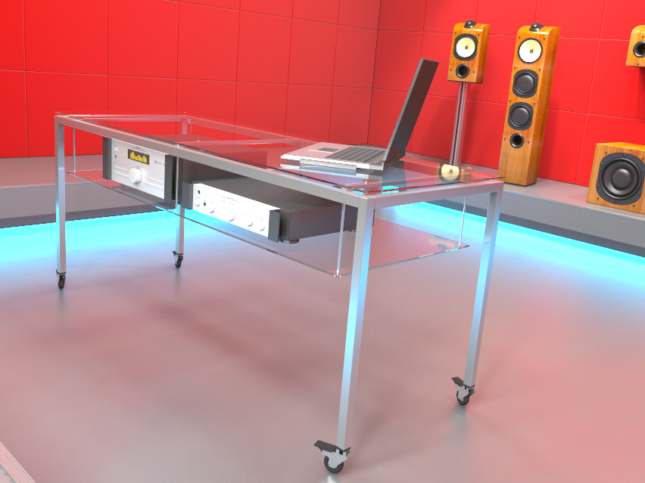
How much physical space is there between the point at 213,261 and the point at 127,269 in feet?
1.30

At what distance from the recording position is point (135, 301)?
2.59m

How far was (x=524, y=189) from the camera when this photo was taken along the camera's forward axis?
4.33 metres

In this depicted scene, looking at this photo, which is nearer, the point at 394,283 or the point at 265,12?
the point at 394,283

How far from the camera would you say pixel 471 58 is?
15.0 ft

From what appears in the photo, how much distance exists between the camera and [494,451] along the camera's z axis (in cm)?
175

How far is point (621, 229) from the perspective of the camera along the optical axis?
3.74 metres

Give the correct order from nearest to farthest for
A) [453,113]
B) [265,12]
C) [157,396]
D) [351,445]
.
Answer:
[351,445] < [157,396] < [265,12] < [453,113]

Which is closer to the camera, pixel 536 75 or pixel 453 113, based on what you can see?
pixel 536 75

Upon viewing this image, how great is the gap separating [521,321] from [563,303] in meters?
0.37

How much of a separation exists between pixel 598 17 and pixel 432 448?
373cm

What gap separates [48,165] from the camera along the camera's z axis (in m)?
3.80

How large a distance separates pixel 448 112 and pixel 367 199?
420 cm

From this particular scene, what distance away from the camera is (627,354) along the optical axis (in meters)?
2.44

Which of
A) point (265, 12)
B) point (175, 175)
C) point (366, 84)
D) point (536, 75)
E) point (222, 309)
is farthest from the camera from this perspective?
point (366, 84)

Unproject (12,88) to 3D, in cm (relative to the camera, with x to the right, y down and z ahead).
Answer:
(-177, -87, 387)

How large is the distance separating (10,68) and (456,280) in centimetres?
275

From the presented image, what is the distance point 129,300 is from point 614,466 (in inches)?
69.3

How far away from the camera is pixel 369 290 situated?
2.92 m

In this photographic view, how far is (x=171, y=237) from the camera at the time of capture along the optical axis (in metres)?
3.49

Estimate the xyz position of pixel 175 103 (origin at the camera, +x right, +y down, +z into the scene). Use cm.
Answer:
(-101, -95, 461)

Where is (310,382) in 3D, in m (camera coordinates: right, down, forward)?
(-0.04, 0.43, 2.05)

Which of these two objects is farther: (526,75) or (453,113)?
(453,113)
